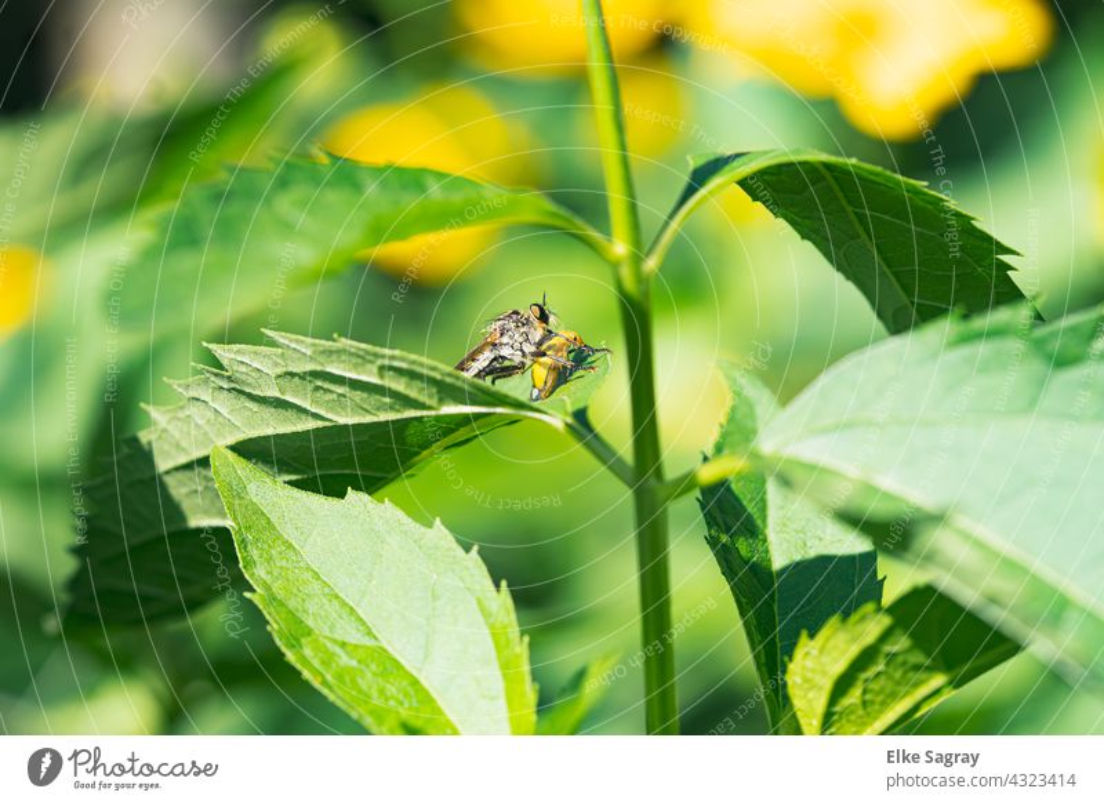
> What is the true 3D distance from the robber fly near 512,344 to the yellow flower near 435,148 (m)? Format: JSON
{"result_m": 0.18}
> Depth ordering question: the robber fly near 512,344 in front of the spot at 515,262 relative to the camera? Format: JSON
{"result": true}
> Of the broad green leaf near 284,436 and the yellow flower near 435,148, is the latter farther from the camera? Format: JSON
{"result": true}
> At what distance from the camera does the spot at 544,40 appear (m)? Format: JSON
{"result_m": 0.39}
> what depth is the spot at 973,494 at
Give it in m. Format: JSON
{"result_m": 0.20}
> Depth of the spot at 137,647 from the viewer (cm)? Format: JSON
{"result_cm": 29}
